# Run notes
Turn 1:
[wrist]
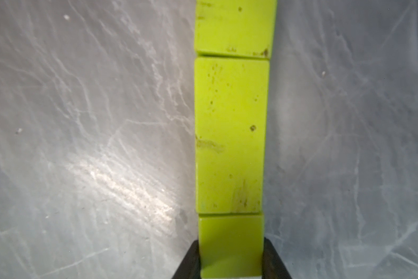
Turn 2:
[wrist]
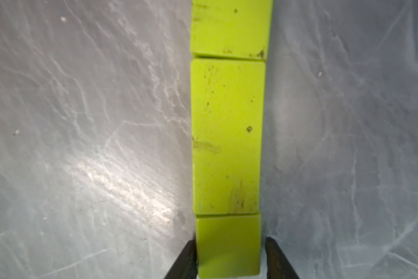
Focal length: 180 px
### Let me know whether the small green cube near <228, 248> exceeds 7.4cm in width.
Nope.

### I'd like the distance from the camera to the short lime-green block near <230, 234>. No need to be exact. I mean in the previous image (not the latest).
8cm.

